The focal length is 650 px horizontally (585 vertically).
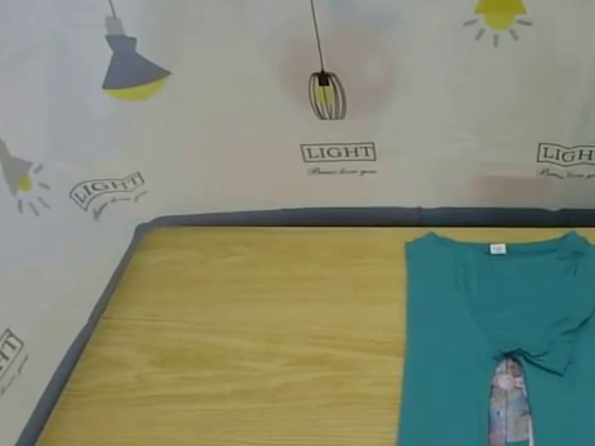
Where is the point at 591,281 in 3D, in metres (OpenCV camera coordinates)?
(0.347, 0.077, 0.718)

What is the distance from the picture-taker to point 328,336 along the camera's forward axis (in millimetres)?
750

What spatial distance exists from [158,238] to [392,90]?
0.397 metres

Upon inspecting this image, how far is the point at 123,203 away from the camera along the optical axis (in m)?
0.878

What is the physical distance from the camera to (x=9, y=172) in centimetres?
71.8

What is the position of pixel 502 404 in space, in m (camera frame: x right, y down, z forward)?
(0.209, 0.208, 0.636)

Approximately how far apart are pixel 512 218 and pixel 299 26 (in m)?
0.392

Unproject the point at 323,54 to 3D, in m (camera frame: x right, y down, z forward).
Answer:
(0.031, -0.204, 0.715)

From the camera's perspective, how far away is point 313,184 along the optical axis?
0.860 metres

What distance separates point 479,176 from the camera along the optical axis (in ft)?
2.656

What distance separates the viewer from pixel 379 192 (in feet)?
2.809

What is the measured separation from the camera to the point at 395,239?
848mm

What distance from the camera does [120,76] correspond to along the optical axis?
71.4cm

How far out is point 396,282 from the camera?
2.572ft

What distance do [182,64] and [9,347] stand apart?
13.76 inches

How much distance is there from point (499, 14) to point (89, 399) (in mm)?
628
